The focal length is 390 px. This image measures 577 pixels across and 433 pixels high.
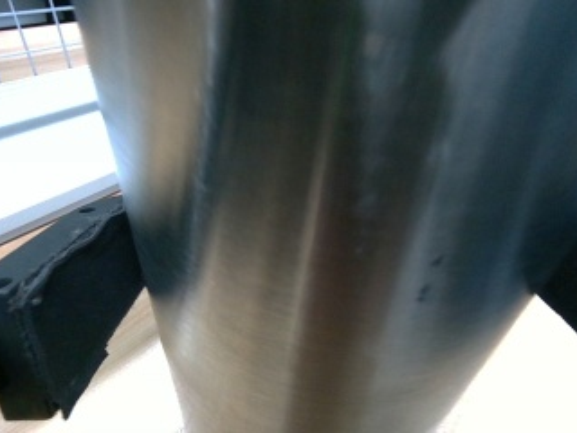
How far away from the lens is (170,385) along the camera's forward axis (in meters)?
0.147

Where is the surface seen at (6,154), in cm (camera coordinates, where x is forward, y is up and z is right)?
(23.5, 3.6, -16.3)

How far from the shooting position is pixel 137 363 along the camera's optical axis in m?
0.153

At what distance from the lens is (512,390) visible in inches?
5.95

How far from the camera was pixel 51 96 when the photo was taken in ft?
0.960

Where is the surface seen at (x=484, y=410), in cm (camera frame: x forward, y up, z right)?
(14.4, -7.4, 7.5)

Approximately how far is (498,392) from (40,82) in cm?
36.2

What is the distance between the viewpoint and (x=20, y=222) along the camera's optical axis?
201 mm

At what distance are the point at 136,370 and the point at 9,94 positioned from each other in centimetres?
24.6

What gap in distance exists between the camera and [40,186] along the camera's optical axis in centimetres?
21.5

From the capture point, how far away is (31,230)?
0.205 meters

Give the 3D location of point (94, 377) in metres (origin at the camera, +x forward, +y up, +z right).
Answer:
(0.148, -0.060, -0.071)

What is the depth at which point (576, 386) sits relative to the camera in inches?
6.03

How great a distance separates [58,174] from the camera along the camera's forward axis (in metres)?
0.223
